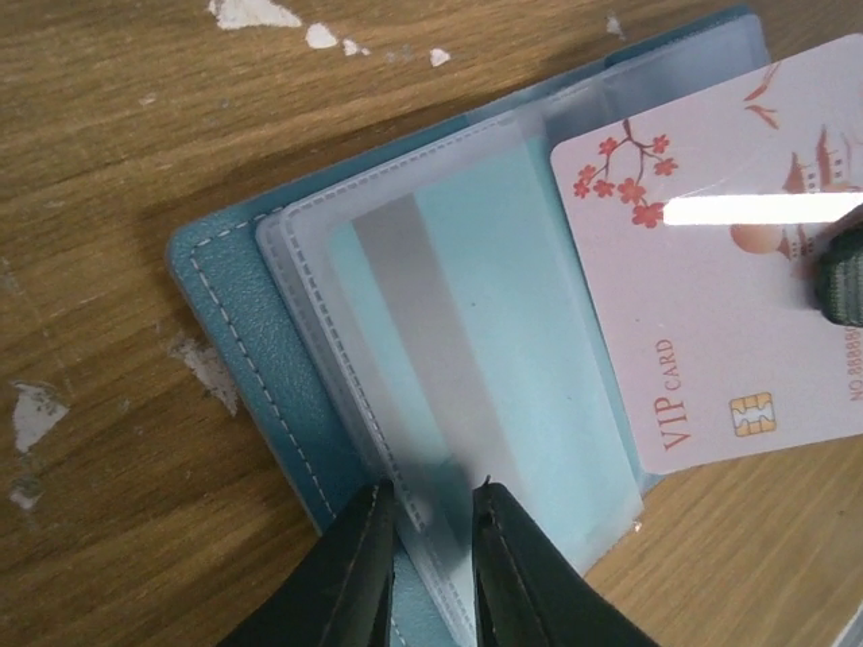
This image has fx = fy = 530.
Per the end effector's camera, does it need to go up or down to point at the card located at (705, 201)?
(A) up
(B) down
A
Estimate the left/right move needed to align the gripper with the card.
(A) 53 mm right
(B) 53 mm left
A
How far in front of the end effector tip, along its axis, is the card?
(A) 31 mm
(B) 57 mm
A
